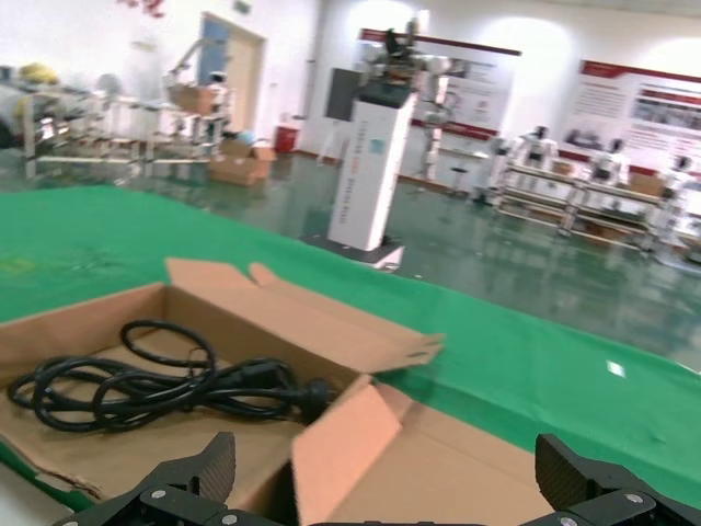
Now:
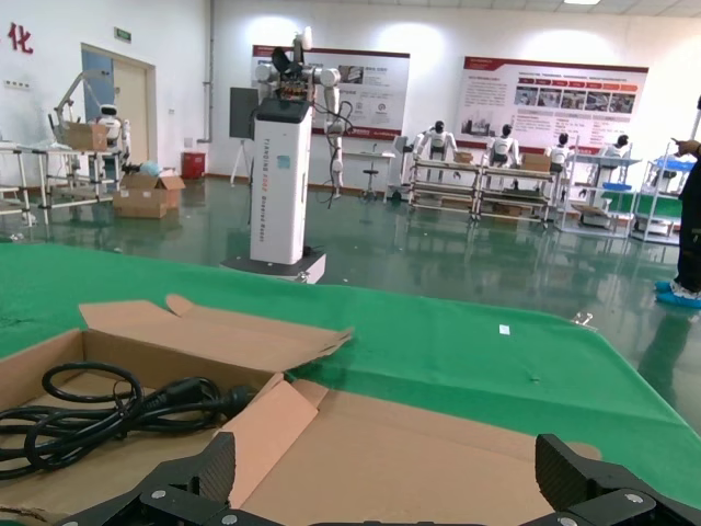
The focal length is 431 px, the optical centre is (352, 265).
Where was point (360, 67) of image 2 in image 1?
[466, 61]
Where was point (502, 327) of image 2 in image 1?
[610, 364]
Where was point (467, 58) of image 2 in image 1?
[584, 62]
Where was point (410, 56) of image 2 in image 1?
[521, 54]
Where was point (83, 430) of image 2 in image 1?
[152, 395]
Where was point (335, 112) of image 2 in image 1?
[438, 102]
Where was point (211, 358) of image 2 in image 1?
[293, 342]
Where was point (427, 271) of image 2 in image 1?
[504, 282]
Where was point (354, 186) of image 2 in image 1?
[439, 183]
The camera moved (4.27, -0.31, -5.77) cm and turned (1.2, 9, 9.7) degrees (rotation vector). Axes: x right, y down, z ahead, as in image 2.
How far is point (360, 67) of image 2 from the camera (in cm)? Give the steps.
Same point in image 1: (466, 61)
Lens distortion: small
With the camera's turn undone = (466, 61) rotated by (-1.2, -9, -9.7) degrees = (362, 66)
Shift in x = 362 - 360 = 2 px, too small to triangulate
Depth ≈ 639.0 cm
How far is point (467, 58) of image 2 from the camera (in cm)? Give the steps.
Same point in image 1: (584, 62)
Lens distortion: small
With the camera's turn undone = (584, 62) rotated by (-1.2, -9, -9.7) degrees = (468, 57)
Shift in x = 468 - 467 = 1 px, too small to triangulate
Depth ≈ 619.1 cm
